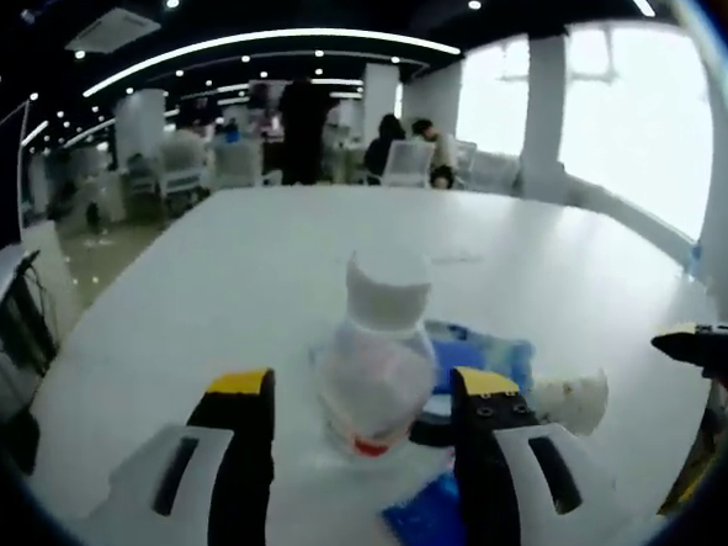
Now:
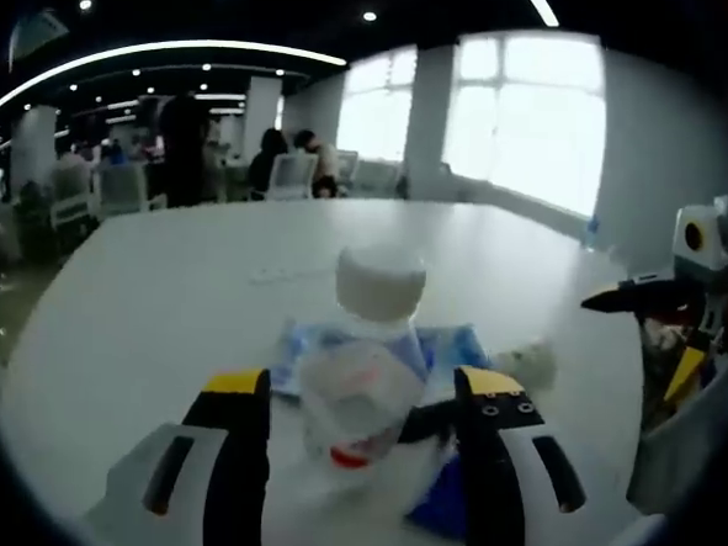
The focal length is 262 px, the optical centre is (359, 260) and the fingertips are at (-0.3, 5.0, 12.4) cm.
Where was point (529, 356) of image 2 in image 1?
[579, 392]
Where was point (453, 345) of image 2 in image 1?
[505, 361]
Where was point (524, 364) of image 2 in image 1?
[571, 399]
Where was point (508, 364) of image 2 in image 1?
[555, 396]
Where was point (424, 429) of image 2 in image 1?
[445, 440]
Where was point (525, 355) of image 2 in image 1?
[575, 390]
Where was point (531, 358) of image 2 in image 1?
[581, 394]
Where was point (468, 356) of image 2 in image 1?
[517, 376]
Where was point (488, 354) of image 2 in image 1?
[536, 378]
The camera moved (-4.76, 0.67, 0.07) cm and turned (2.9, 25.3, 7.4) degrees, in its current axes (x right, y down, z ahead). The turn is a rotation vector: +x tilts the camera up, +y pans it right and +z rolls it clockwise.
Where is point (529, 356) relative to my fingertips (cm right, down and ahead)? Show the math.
Match in image 1: (579, 392)
Lens distortion: too large to triangulate
Depth by eye ≈ 20.8 cm
Right of the camera ≈ 16.9 cm
Down from the camera ≈ 9.6 cm
From the fingertips = (right, down, depth) − fingertips = (16.9, 9.6, 20.8) − (-0.3, 5.0, 12.4) = (17.2, 4.6, 8.4) cm
If I closed now, would that point be between the fingertips? no
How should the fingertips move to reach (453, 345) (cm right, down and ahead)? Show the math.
Match in image 1: (505, 361)
Lens distortion: too large to triangulate
Depth by eye ≈ 25.1 cm
Right of the camera ≈ 9.8 cm
Down from the camera ≈ 8.9 cm
From the fingertips = (right, down, depth) − fingertips = (9.8, 8.9, 25.1) − (-0.3, 5.0, 12.4) = (10.1, 3.9, 12.7) cm
If I closed now, would that point be between the fingertips? no
